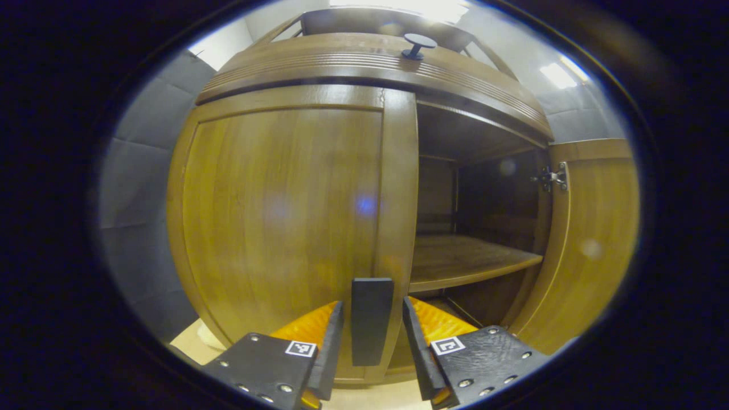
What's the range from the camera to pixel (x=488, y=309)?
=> 12.2 inches
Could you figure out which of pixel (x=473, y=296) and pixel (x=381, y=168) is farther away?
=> Pixel (x=473, y=296)
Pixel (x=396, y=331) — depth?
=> 5.9 inches
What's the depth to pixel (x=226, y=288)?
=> 5.4 inches
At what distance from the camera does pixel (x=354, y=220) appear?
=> 6.1 inches
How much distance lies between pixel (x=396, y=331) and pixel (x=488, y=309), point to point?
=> 14.0 inches
